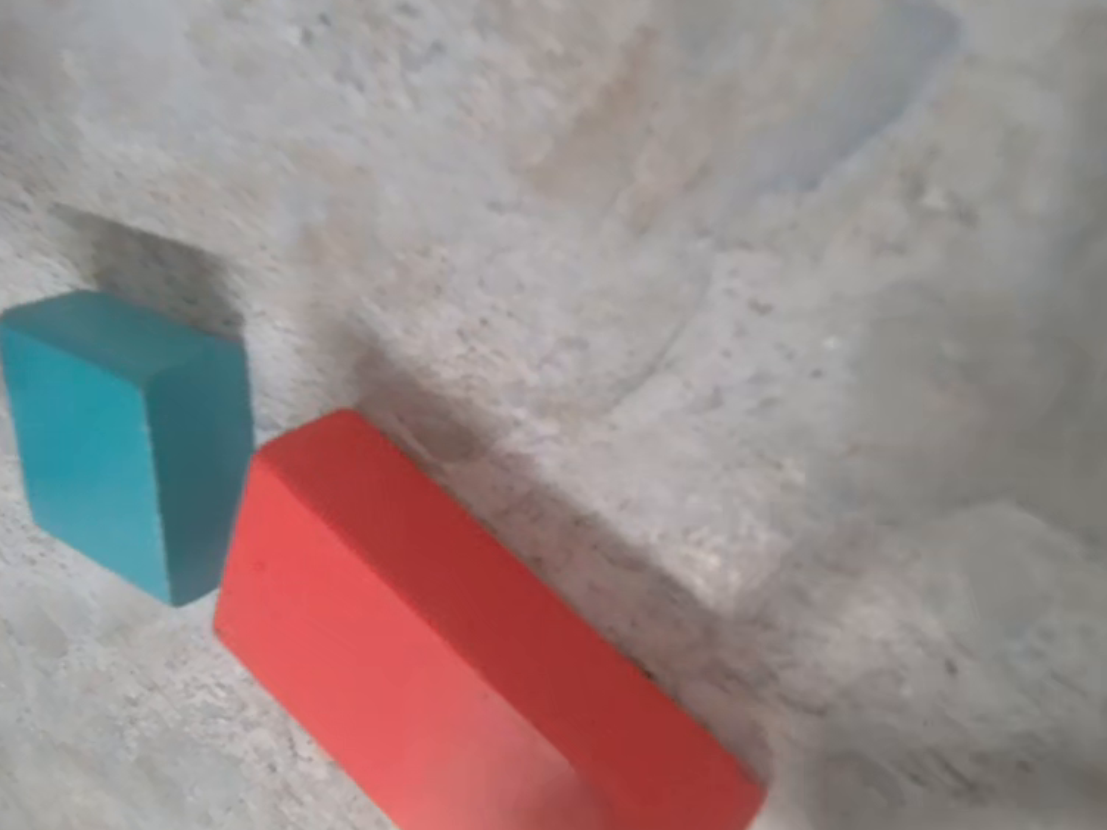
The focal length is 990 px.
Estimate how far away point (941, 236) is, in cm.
7.7
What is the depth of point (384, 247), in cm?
11.1
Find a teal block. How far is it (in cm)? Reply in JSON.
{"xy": [125, 392], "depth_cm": 11.3}
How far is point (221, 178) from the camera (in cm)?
12.2
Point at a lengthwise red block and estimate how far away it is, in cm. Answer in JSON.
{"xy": [567, 796], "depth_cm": 9.7}
